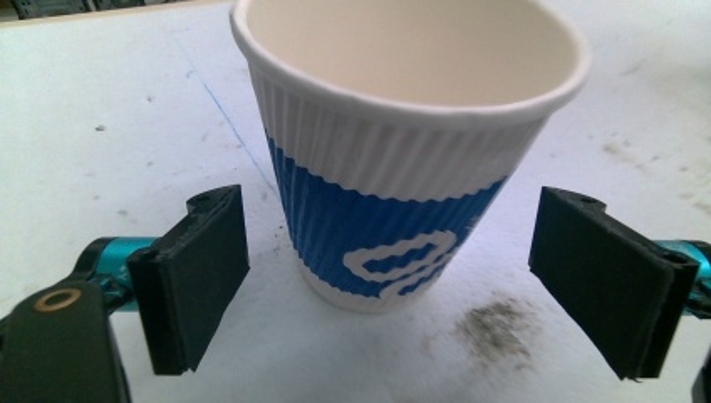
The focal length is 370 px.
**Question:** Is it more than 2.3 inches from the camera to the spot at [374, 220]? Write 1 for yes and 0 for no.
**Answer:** 1

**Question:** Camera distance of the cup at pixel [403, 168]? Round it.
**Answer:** 3 inches

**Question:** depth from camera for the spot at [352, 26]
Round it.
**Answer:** 4 inches

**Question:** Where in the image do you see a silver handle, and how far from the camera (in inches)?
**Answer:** I don't see the silver handle anywhere in the frame.

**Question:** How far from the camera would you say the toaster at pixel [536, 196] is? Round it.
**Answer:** This photo doesn't show any toaster.

